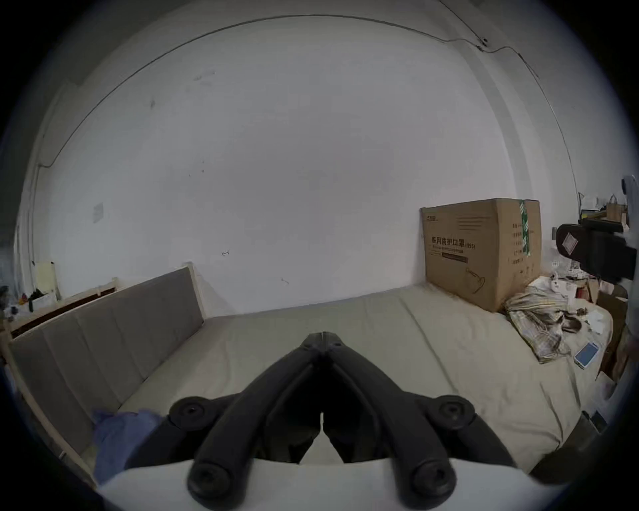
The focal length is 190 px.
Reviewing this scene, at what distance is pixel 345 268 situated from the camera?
1.125 m

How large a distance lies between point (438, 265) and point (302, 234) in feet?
2.775

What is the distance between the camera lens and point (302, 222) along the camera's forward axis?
1.069 metres

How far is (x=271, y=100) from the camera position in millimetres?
940

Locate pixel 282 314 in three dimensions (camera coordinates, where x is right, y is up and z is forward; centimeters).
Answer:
(-20.8, -32.6, 101.8)

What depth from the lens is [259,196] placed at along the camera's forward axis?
1.025 metres

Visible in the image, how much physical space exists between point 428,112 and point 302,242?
1.372 m

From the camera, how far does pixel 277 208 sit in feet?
3.430

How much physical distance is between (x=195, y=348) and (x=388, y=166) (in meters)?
1.477

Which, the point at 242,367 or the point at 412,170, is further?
the point at 412,170

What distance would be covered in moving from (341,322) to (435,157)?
1.264m

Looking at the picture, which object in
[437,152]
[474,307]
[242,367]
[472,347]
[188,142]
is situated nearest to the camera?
[472,347]

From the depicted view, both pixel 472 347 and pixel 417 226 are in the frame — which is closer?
pixel 472 347

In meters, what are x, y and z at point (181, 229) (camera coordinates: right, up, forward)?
(-0.881, 0.171, 0.997)

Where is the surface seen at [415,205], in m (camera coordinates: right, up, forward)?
(0.624, 0.336, 1.110)

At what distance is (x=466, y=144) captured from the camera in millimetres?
1048

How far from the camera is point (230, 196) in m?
1.007

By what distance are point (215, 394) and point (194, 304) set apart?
2.335ft

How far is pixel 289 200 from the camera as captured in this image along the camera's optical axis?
1.046m

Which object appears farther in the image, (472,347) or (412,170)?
(412,170)

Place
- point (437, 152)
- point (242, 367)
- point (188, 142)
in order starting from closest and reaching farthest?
point (242, 367) < point (188, 142) < point (437, 152)

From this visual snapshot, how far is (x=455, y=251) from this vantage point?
0.836 metres

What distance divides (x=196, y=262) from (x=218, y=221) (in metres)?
0.306
